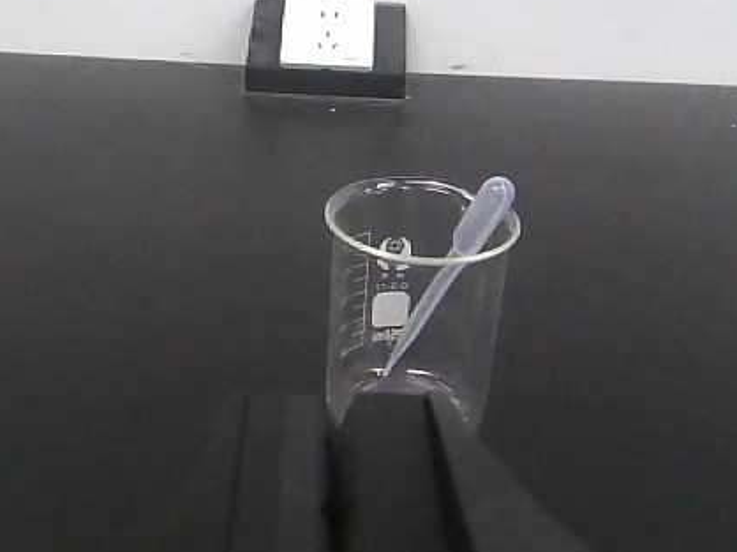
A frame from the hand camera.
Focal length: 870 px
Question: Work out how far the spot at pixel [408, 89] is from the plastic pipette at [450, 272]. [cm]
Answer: Approximately 52.3 cm.

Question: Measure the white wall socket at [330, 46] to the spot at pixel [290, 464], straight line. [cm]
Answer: Approximately 72.0 cm.

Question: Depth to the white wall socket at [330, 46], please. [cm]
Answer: The depth is 78.0 cm.

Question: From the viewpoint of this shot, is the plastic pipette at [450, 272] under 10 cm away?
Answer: no

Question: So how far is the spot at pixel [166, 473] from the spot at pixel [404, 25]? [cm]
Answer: The distance is about 56.9 cm.

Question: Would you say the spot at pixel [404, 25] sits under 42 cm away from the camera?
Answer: no

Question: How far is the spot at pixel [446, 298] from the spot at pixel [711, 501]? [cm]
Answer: Close to 13.5 cm.

